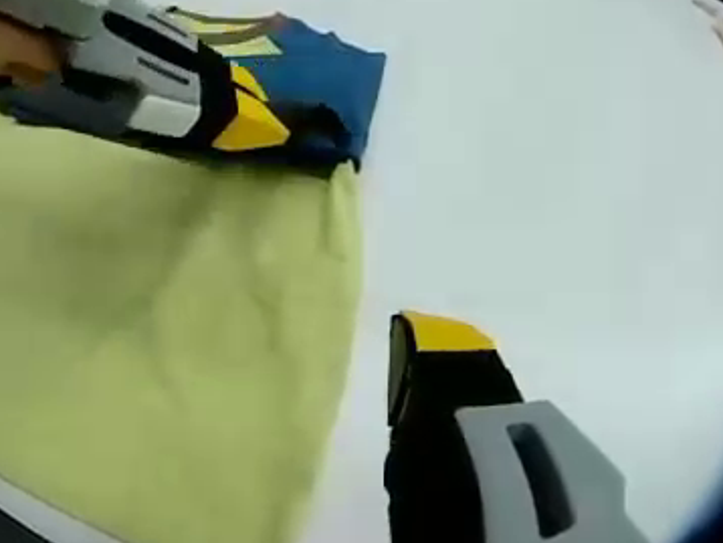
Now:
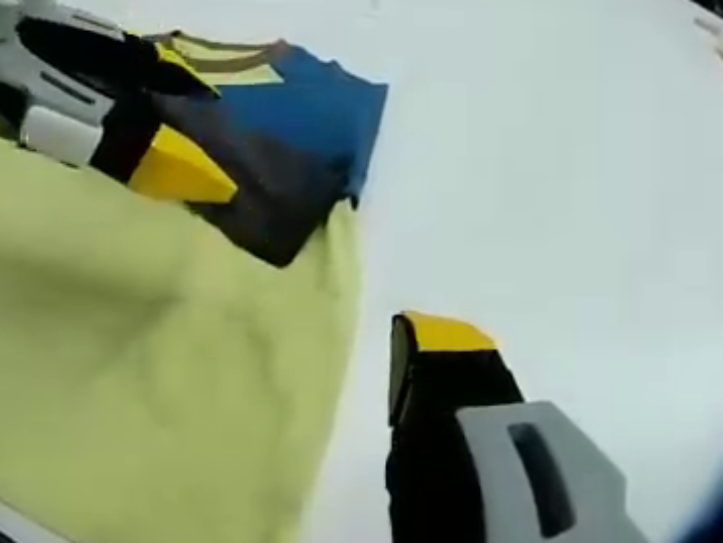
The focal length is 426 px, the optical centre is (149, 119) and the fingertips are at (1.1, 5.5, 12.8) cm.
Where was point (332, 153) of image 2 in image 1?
[332, 120]
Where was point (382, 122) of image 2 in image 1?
[381, 90]
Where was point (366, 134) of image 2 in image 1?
[365, 101]
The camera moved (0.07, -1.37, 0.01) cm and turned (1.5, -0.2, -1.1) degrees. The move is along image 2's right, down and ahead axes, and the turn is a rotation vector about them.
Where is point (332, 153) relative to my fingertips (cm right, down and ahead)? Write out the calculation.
Match in image 1: (332, 120)
Lens distortion: too large to triangulate
Depth ≈ 28.3 cm
Right of the camera ≈ 13.0 cm
Down from the camera ≈ 2.4 cm
From the fingertips = (right, down, depth) − fingertips = (13.0, 2.4, 28.3) − (1.1, 5.5, 12.8) = (11.9, -3.1, 15.5) cm
If I closed now, would that point be between the fingertips? no
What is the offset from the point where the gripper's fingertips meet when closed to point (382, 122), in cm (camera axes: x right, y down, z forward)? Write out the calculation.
Match in image 1: (381, 90)
Lens distortion: too large to triangulate
Depth ≈ 30.9 cm
Right of the camera ≈ 18.9 cm
Down from the camera ≈ 0.2 cm
From the fingertips = (right, down, depth) − fingertips = (18.9, 0.2, 30.9) − (1.1, 5.5, 12.8) = (17.8, -5.3, 18.1) cm
If I closed now, would that point be between the fingertips? no
